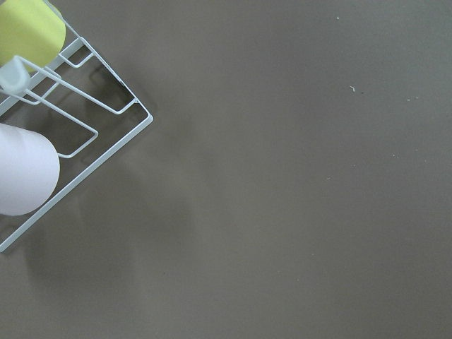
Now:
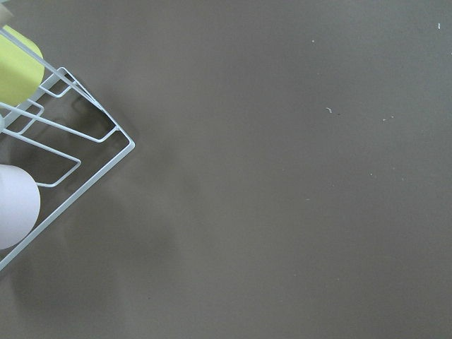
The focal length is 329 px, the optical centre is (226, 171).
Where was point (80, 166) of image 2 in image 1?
[98, 138]
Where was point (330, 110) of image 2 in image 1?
[353, 88]
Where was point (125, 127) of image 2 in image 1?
[143, 100]
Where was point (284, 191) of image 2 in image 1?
[303, 169]
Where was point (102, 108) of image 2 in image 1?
[121, 80]
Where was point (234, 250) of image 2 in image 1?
[251, 226]
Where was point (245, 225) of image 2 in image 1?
[263, 202]
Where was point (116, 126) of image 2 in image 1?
[134, 98]
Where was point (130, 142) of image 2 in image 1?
[148, 115]
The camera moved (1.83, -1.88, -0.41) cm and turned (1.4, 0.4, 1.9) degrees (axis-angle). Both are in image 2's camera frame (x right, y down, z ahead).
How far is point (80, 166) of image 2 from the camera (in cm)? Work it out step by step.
Same point in image 1: (98, 138)
Lens distortion: small
With the camera's turn undone = (98, 138) rotated by (-1.4, -0.4, -1.9) degrees = (95, 150)
Shift in y = 150 - 166 = -16 px
Pixels from centre = 150 - 171 = -21 px
Depth = (focal length × move down - pixels from centre × move ahead) / shift = (329 × (-1.88) - (-21) × (-0.41)) / (-16) = (-618.52 - 8.61) / (-16) = -627.13 / (-16) = 39.2 cm
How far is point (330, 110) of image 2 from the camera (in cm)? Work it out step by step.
Same point in image 1: (353, 88)
Lens distortion: small
With the camera's turn undone = (353, 88) rotated by (-1.4, -0.4, -1.9) degrees = (347, 93)
Shift in x = 347 - 330 = 17 px
Pixels from centre = 347 - 226 = 121 px
Depth = (focal length × move right - pixels from centre × move ahead) / shift = (329 × 1.83 - 121 × (-0.41)) / 17 = (602.07 - (-49.61)) / 17 = 651.68 / 17 = 38.3 cm
